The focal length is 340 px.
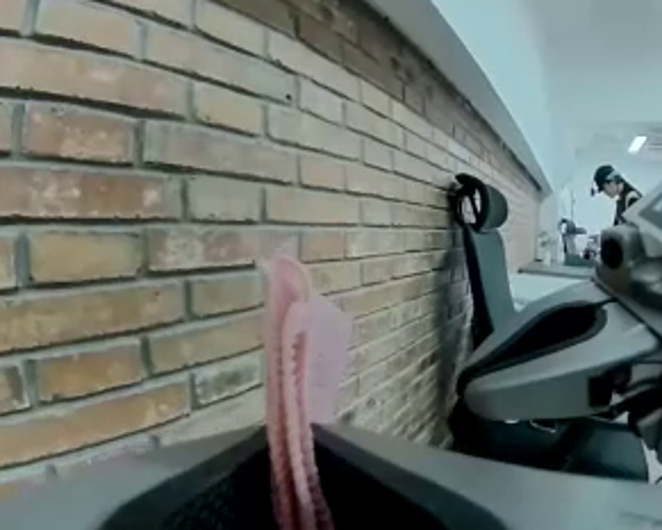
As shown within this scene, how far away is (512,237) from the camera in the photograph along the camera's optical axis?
6.525ft

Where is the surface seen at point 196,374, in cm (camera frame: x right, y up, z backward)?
(-16.4, -13.7, -39.4)

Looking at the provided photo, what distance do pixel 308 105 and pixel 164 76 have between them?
0.799ft

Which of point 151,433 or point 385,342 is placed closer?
point 151,433

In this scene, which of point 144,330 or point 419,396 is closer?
point 144,330

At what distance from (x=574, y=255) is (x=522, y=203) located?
1037mm

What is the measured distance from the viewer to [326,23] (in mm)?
533

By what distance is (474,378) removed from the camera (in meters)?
0.190

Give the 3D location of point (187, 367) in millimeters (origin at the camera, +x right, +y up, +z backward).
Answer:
(-172, -127, -385)

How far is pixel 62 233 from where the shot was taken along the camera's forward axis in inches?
10.30

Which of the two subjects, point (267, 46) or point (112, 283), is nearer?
point (112, 283)

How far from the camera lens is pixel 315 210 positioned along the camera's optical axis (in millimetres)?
546

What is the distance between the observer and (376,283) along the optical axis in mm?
719

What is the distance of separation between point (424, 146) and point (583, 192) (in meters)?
3.879

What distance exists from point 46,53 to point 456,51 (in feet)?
2.725

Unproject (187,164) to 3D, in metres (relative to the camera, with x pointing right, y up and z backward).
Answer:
(-0.162, 0.116, -0.361)

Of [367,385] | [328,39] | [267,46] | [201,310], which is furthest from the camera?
[367,385]

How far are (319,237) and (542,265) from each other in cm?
245.0

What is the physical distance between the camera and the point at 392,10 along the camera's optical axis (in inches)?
23.41

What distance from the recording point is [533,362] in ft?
0.571

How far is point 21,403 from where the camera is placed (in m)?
0.234

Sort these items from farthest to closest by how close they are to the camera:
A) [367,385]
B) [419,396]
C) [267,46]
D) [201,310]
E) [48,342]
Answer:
[419,396] → [367,385] → [267,46] → [201,310] → [48,342]

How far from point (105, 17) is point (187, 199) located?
0.725ft
